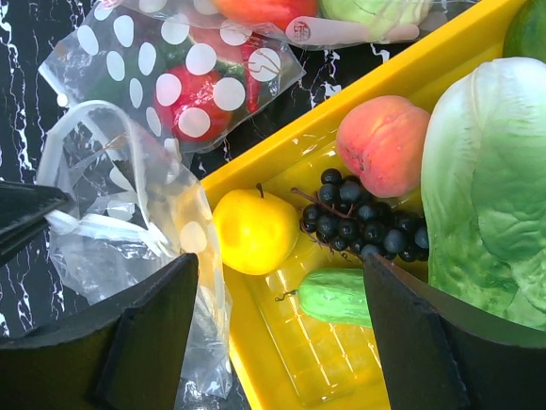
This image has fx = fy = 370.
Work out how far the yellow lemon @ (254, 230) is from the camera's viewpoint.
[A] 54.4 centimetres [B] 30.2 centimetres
[B]
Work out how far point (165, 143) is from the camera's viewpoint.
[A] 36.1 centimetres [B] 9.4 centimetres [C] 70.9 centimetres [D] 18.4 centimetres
[A]
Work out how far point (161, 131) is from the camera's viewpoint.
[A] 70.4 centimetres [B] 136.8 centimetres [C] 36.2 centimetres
[C]
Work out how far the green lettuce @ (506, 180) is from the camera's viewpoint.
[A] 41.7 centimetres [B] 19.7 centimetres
[B]
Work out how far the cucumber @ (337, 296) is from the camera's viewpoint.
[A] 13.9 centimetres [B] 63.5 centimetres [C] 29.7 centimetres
[C]
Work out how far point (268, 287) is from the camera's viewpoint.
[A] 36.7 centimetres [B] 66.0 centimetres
[A]
